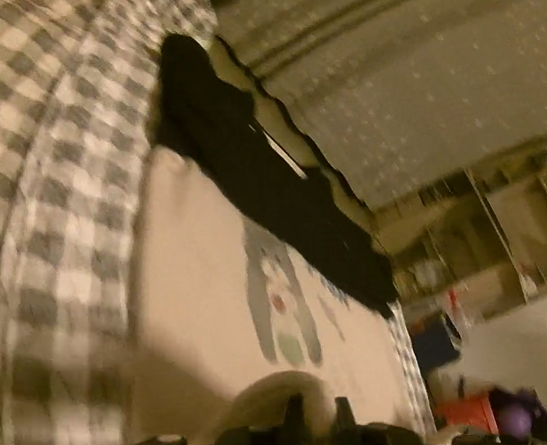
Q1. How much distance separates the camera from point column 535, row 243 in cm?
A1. 204.3

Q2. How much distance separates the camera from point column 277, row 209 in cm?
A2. 37.3

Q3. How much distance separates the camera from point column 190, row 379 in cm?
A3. 19.8

